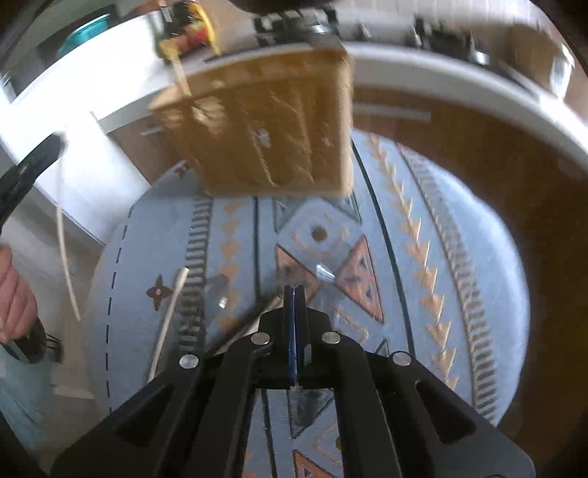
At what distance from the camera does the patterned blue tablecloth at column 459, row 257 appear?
18.7 centimetres.
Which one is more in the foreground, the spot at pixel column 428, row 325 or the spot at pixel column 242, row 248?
The spot at pixel column 428, row 325.
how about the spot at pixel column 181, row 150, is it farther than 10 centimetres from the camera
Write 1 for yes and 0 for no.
1
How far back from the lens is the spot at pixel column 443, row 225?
20.6 centimetres.
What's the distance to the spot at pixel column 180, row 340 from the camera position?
20.1 centimetres.
